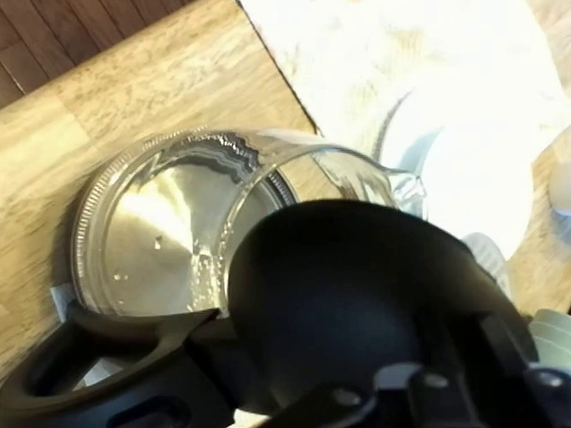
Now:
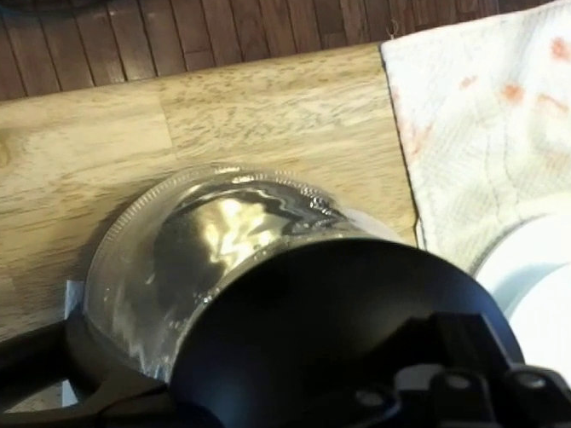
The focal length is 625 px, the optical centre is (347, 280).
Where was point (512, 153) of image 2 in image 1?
[371, 45]
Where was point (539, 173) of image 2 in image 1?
[399, 54]
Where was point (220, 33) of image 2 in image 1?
[23, 20]
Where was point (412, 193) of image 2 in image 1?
[304, 108]
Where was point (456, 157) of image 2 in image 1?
[327, 64]
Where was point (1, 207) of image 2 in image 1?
out of view
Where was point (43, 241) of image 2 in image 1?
[16, 262]
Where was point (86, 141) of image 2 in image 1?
[15, 161]
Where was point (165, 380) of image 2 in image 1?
[214, 307]
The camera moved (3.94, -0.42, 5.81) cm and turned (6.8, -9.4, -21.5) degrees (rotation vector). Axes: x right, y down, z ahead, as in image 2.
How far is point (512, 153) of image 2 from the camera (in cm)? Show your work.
In image 1: (371, 45)
Lens distortion: small
With the camera's turn undone = (371, 45) rotated by (-6.8, 9.4, 21.5) degrees = (542, 163)
Shift in x = 542 − 512 = 30 px
Pixels from centre = 542 − 347 = 195 px
Depth = (focal length × move right − pixels from centre × move ahead) / shift = (625 × 3.94 − 195 × 5.81) / 30 = (2462.5 − 1132.95) / 30 = 1329.55 / 30 = 44.3 cm
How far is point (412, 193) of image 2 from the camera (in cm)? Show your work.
In image 1: (304, 108)
Lens distortion: small
With the camera's turn undone = (304, 108) rotated by (-6.8, 9.4, 21.5) degrees = (456, 198)
Shift in x = 456 − 412 = 44 px
Pixels from centre = 456 − 347 = 109 px
Depth = (focal length × move right − pixels from centre × move ahead) / shift = (625 × 3.94 − 109 × 5.81) / 44 = (2462.5 − 633.29) / 44 = 1829.21 / 44 = 41.6 cm
